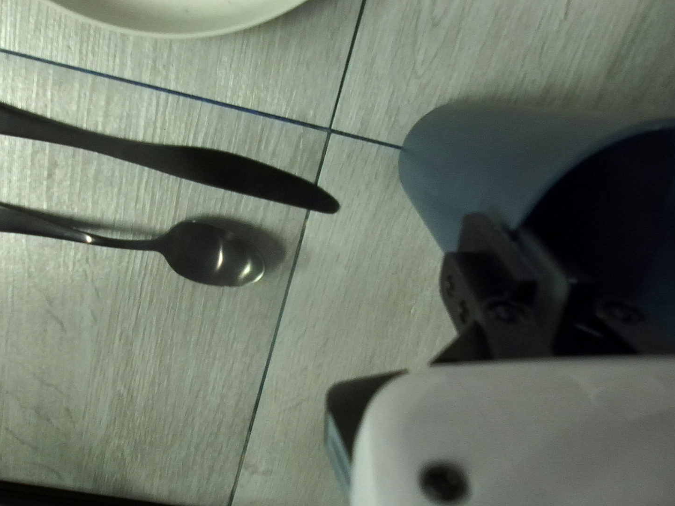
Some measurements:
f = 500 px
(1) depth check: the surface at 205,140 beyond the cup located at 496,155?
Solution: Yes.
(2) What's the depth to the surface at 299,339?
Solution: 33.7 cm.
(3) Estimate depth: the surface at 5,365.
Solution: 31.9 cm.
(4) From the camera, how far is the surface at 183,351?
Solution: 33.0 cm.
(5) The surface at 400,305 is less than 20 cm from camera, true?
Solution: No.
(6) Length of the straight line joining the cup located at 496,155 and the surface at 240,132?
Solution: 15.5 cm.
